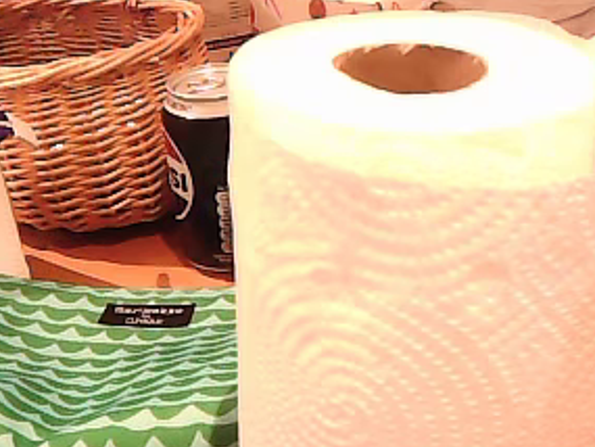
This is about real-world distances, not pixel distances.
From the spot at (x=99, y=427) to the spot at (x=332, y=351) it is 19.9 cm.
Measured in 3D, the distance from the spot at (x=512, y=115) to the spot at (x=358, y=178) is 4.0 cm.
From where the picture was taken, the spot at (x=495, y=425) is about 22.0 cm away.
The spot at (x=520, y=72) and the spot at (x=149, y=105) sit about 38.4 cm from each other.
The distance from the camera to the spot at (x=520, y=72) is 23.9 cm.
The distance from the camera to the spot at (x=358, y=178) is 19.9 cm.
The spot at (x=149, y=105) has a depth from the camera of 59.3 cm.
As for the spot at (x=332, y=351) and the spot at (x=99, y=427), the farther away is the spot at (x=99, y=427).
